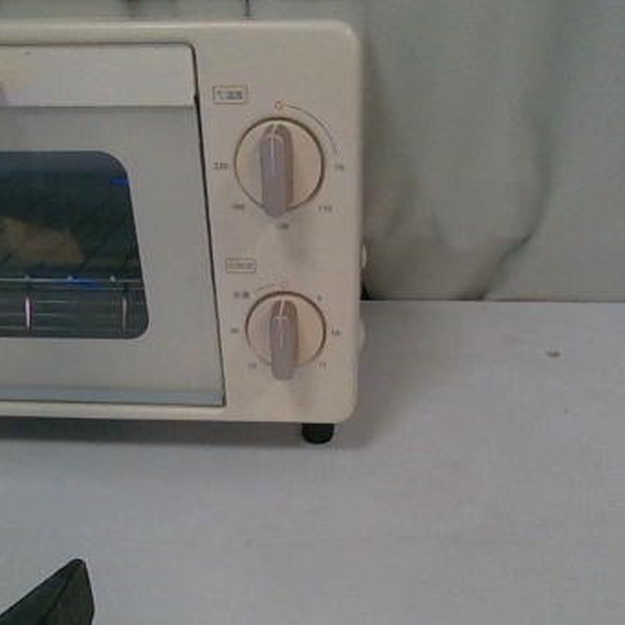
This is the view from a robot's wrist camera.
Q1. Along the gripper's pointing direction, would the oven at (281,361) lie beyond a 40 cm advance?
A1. no

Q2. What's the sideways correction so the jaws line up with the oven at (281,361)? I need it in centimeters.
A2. left by 2.4 cm

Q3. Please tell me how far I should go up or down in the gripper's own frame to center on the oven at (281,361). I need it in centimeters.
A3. down by 7.1 cm

